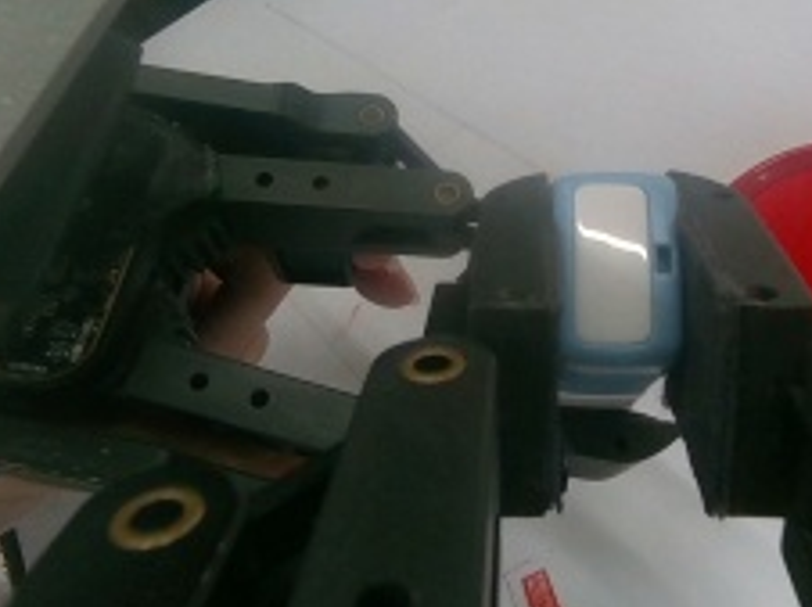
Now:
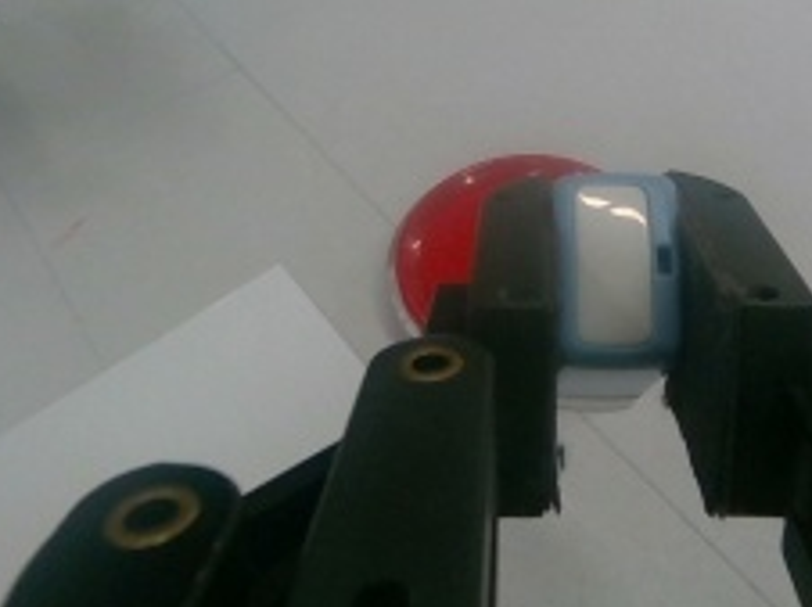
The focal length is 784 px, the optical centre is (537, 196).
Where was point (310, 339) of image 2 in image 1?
hidden
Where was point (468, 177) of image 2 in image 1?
[762, 173]
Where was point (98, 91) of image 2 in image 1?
hidden
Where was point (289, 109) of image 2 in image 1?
[529, 156]
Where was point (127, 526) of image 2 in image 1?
on the gripper
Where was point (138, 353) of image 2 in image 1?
hidden
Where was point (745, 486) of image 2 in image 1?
on the gripper
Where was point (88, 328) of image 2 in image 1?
hidden
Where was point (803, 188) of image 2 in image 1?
out of view
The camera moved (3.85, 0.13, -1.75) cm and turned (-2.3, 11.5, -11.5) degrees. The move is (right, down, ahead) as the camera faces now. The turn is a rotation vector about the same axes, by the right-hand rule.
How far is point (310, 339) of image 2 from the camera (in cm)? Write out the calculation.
Same point in image 1: hidden, so can't triangulate
Depth by eye ≈ 22.5 cm
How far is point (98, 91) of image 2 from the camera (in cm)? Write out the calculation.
Same point in image 1: hidden, so can't triangulate
Depth by eye ≈ 30.1 cm
